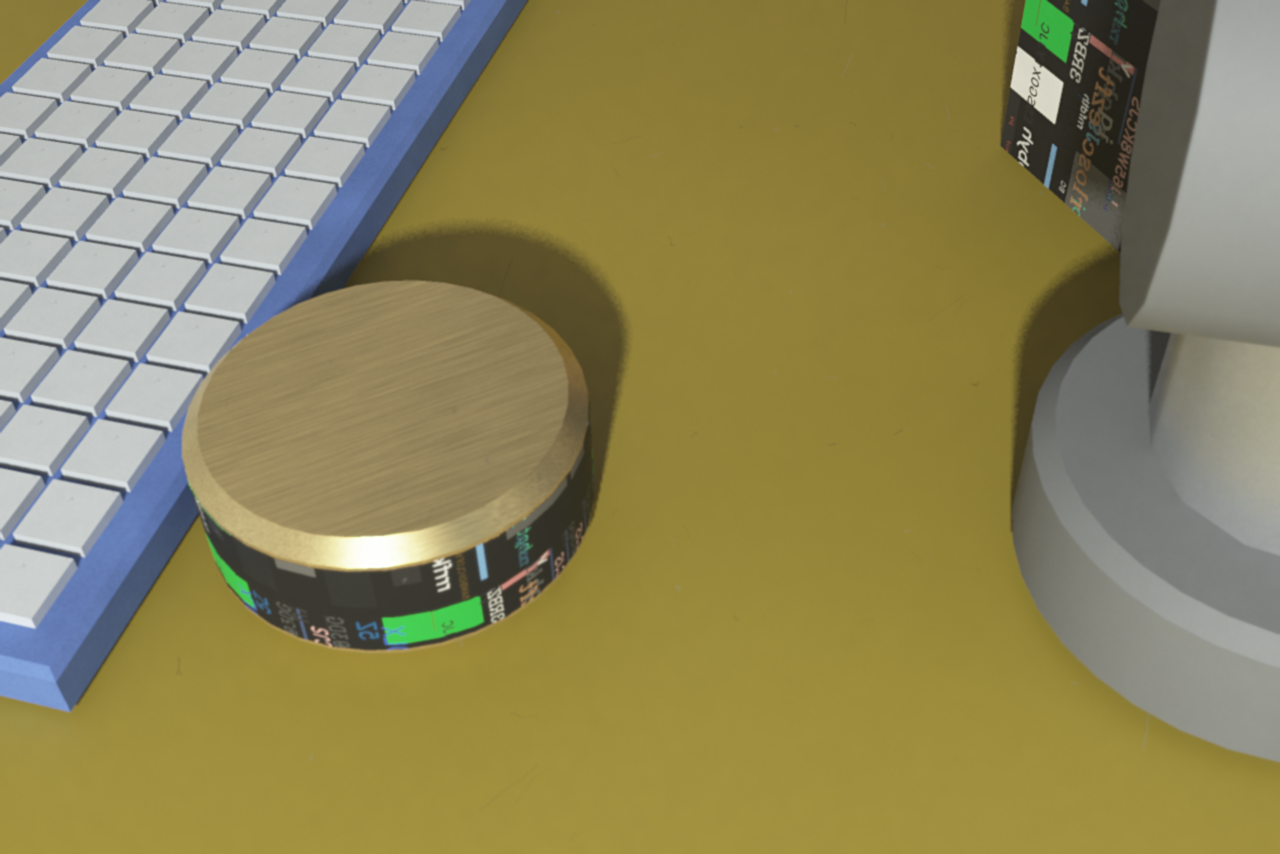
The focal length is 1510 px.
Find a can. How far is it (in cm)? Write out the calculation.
Position in the image: (392, 465)
Endpoints: (199, 515), (589, 417)
Apparent size = √((589 - 199)² + (515 - 417)²) = 402 px
True size ≈ 8.1 cm
Distance = focal length × true size / apparent size = 1510 × 8.1 / 402 = 30.4 cm
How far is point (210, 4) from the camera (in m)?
0.47
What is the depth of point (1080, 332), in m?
0.38
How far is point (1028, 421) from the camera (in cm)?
35.5
